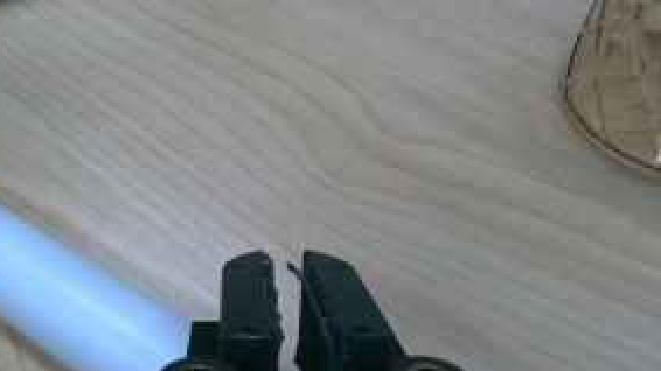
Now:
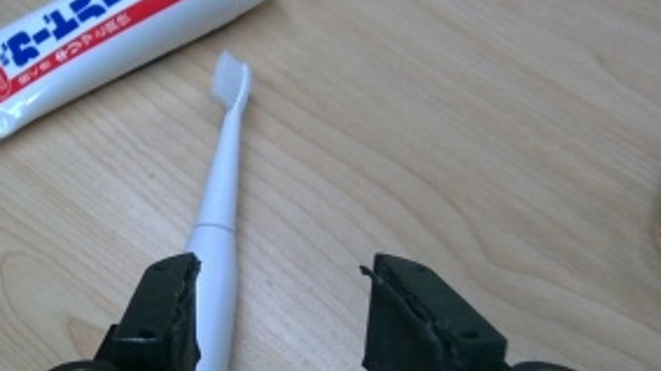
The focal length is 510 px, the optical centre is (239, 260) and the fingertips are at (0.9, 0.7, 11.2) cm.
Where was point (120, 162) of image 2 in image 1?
out of view
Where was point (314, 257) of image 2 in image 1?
[190, 139]
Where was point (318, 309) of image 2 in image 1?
[190, 186]
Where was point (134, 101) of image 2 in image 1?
[17, 14]
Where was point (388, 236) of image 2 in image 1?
[274, 117]
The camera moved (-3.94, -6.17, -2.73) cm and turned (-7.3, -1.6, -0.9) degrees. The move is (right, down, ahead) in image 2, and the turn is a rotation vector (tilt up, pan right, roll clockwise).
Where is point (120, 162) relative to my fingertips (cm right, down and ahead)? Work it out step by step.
Same point in image 1: out of view, so can't triangulate
Depth by eye ≈ 21.9 cm
Right of the camera = (x - centre x) * depth / focal length = (120 - 239) * 21.9 / 510 = -5.1 cm
Down from the camera = (y - centre y) * depth / focal length = (162 - 260) * 21.9 / 510 = -4.2 cm
Offset = (right, down, depth) - fingertips = (-5.1, -4.2, 21.9) - (0.9, 0.7, 11.2) = (-6.0, -4.9, 10.7) cm
If I closed now, would that point be between the fingertips? no
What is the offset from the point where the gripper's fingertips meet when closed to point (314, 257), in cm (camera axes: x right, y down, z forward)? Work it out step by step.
Same point in image 1: (190, 139)
Lens distortion: small
Corrected for the turn = (190, 139) rotated by (7.3, 1.6, 0.9) degrees = (205, 68)
Disparity in y = 68 - 257 = -189 px
Pixels from centre = 68 - 260 = -192 px
Depth = (focal length * move down - pixels from centre * move ahead) / disparity = (510 * (-6.17) - (-192) * (-2.73)) / (-189) = (-3146.7 - 524.16) / (-189) = -3670.86 / (-189) = 19.4 cm
Right of the camera = (x - centre x) * depth / focal length = (314 - 239) * 19.4 / 510 = 2.9 cm
Down from the camera = (y - centre y) * depth / focal length = (257 - 260) * 19.4 / 510 = -0.1 cm
Offset = (right, down, depth) - fingertips = (2.9, -0.1, 19.4) - (0.9, 0.7, 11.2) = (2.0, -0.8, 8.2) cm
If I closed now, would that point be between the fingertips? no
